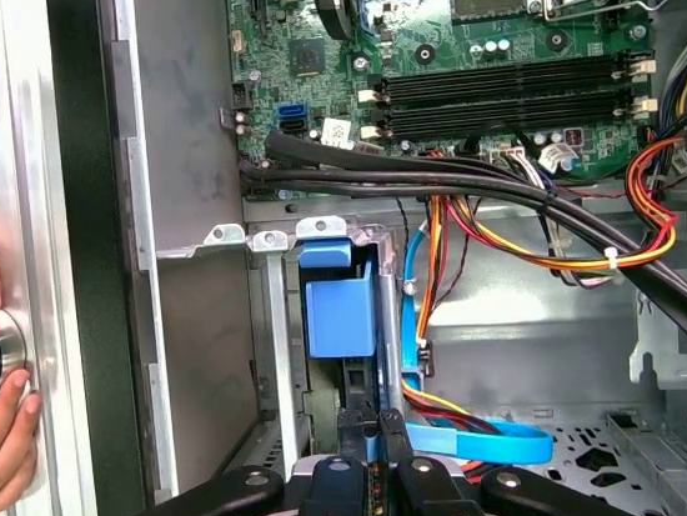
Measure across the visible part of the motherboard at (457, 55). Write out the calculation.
Actual size ≈ 24.2 cm
Edge pixels: (231, 55), (651, 55)
Size in the image = 651 − 231 = 420 px
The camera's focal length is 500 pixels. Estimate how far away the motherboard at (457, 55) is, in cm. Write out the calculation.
Distance = focal length × actual size / size in the image = 500 × 24.2 / 420 = 28.8 cm
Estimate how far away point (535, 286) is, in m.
0.308
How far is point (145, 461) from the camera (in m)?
0.164
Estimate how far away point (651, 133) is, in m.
0.267
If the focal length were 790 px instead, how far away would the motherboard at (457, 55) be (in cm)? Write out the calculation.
Distance = focal length × actual size / size in the image = 790 × 24.2 / 420 = 45.5 cm
